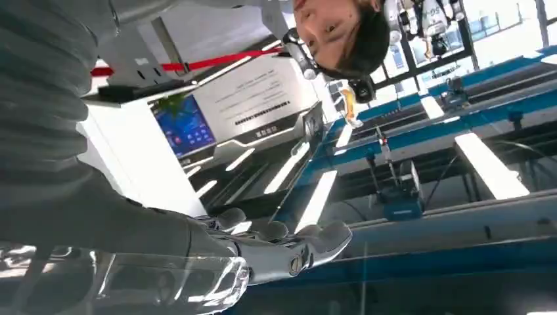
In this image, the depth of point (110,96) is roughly 125cm.
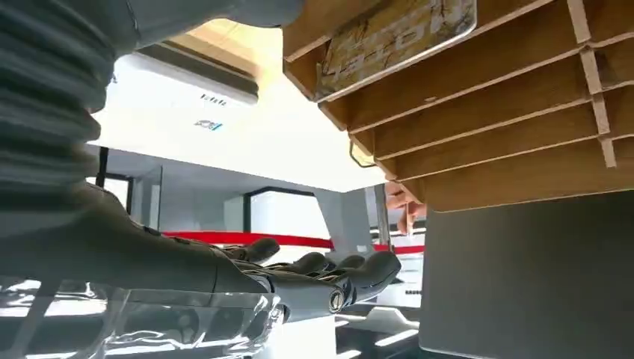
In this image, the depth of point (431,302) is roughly 26cm.
